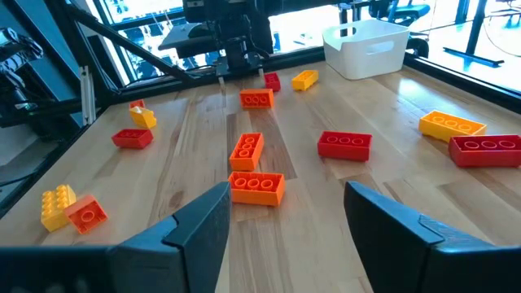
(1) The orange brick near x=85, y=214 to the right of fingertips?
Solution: no
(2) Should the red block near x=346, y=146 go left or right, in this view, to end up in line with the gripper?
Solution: left
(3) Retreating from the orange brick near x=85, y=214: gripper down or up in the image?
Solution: up
